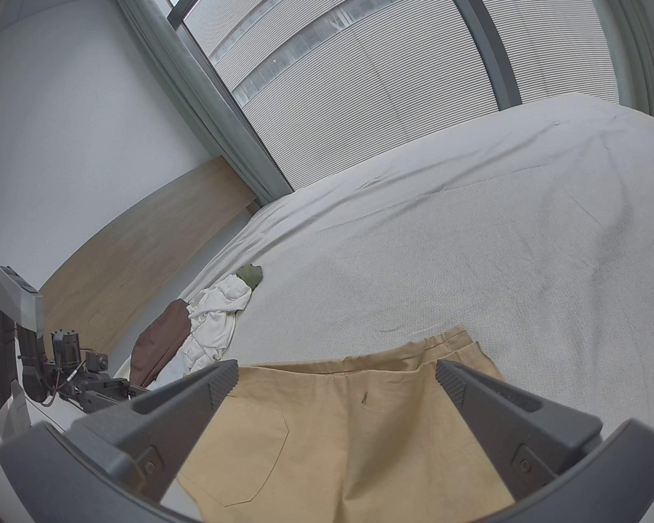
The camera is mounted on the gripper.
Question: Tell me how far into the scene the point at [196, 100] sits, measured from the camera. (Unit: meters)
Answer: 0.99

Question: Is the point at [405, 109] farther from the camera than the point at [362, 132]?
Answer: no

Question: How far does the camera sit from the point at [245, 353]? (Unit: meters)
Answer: 0.35

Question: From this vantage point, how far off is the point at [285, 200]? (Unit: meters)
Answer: 1.23

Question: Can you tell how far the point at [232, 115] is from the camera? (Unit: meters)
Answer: 1.07

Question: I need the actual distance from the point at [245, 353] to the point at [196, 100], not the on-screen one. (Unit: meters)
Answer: 1.47

